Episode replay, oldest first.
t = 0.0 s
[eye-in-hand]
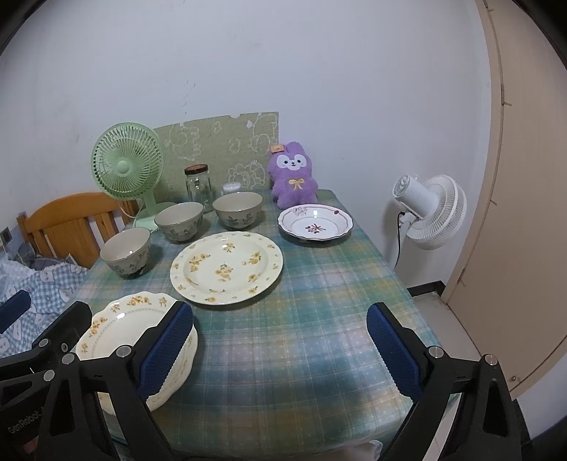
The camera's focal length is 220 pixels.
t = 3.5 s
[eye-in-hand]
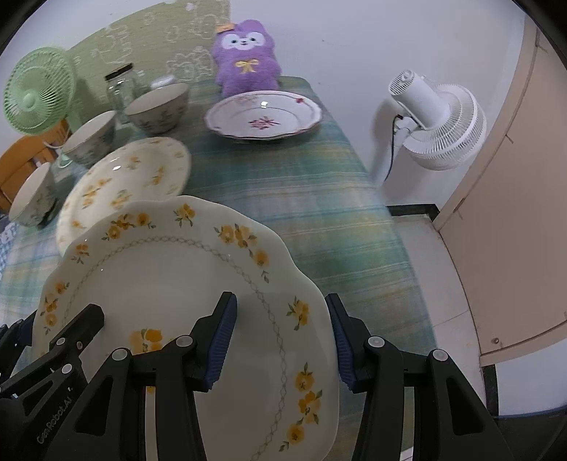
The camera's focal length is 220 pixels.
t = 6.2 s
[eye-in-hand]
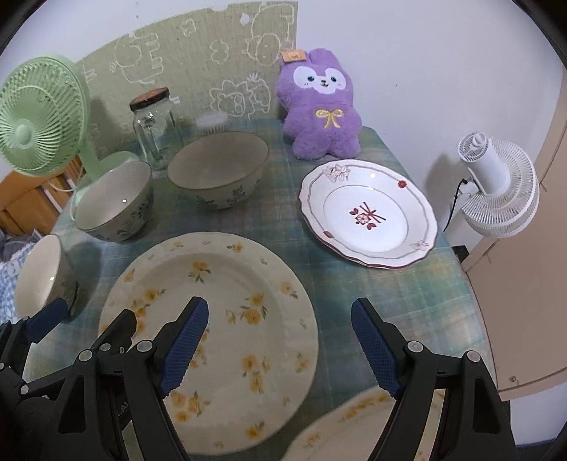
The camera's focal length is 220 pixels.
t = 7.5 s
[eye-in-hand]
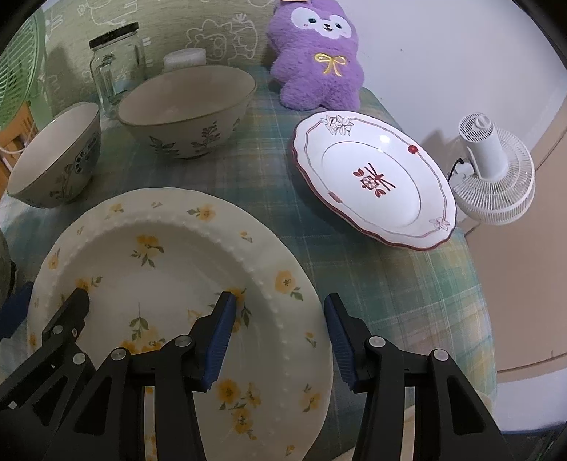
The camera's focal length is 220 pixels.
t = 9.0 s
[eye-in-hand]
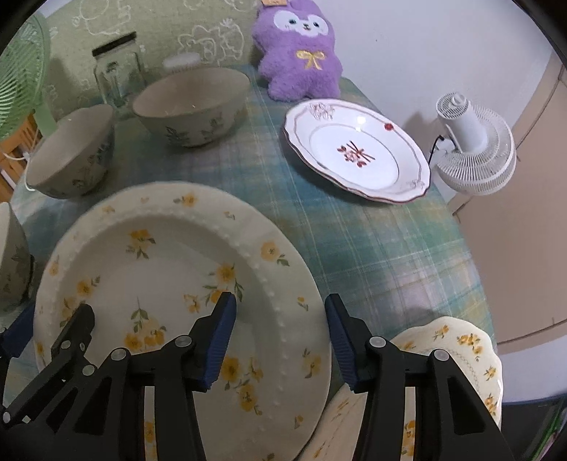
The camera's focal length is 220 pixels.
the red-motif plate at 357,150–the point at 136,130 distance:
30 centimeters
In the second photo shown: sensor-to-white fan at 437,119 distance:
42 centimeters
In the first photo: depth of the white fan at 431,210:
65 centimeters
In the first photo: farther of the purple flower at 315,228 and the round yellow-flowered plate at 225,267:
The purple flower
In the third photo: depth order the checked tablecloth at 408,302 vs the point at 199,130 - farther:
The point at 199,130
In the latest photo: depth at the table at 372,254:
19 centimeters
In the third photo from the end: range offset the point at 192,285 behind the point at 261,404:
8 centimeters
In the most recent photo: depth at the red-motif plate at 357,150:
25 centimeters
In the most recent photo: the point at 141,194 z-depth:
13 centimeters
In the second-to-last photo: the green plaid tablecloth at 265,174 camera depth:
20 centimeters
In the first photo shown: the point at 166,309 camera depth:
30 centimeters
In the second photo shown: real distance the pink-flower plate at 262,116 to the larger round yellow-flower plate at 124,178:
24 centimeters
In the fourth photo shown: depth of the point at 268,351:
10 centimeters
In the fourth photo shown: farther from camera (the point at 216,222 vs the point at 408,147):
The point at 408,147
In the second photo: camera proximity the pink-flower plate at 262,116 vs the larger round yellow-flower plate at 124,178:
The larger round yellow-flower plate
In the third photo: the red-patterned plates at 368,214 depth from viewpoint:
28 centimeters
